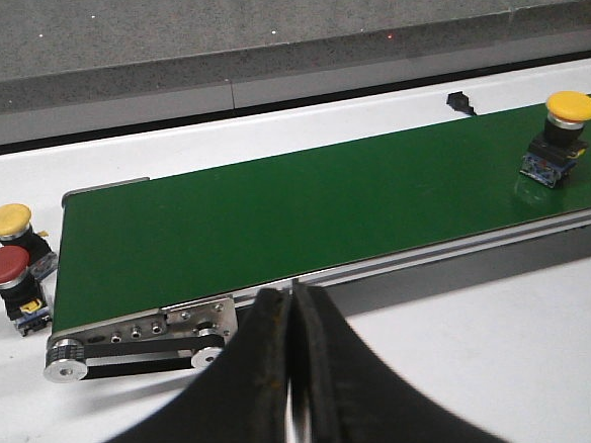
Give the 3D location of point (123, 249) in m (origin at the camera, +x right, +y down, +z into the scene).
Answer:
(-0.140, 0.023, 0.405)

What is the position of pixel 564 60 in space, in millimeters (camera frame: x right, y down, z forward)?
(391, -235, 728)

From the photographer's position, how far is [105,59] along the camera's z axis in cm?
57.5

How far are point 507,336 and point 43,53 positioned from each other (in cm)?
58.7

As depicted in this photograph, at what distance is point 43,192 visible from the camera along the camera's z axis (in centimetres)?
55.9

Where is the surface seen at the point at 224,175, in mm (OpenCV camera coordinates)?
(-67, -44, 466)

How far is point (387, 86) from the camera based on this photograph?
68.2 cm

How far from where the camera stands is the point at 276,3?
674mm

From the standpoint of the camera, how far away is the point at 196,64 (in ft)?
1.922

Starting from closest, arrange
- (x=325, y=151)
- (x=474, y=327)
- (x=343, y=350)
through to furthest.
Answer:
1. (x=343, y=350)
2. (x=474, y=327)
3. (x=325, y=151)

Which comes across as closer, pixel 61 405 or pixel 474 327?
pixel 61 405

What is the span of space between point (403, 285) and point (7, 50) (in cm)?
54.0

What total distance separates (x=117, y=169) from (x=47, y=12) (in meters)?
0.277

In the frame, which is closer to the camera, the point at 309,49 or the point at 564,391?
the point at 564,391

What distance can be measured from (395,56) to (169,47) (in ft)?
0.936

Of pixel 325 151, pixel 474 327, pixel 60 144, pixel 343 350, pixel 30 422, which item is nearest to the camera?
pixel 343 350

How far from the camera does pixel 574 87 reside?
26.61 inches

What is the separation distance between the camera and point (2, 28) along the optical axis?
0.642 metres

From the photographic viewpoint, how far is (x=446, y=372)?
396mm

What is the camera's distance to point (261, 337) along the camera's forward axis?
0.093 metres

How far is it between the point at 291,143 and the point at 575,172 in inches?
12.03

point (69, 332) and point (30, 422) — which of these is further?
point (30, 422)

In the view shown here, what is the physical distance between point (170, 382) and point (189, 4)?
0.516 m
